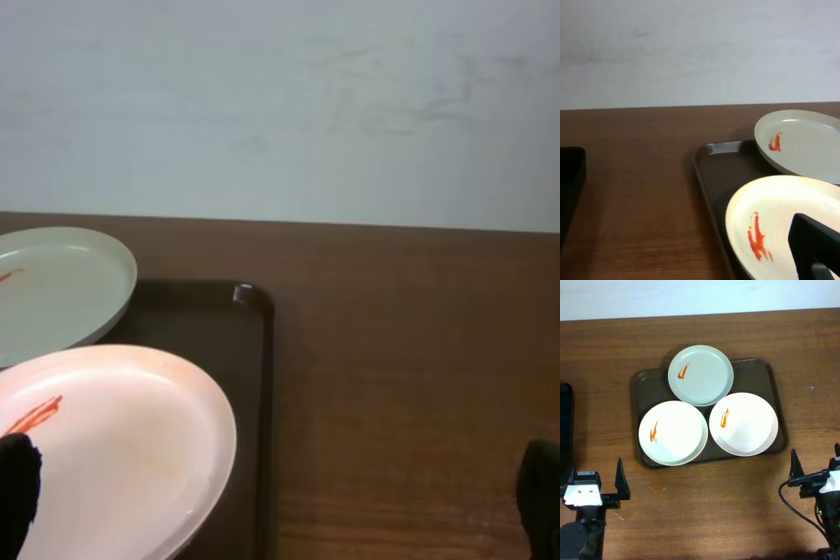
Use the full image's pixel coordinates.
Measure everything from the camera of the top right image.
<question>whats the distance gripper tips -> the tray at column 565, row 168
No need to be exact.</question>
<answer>33 centimetres</answer>
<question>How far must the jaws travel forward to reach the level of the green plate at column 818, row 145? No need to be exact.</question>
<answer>31 centimetres</answer>
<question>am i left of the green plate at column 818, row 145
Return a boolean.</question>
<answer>true</answer>
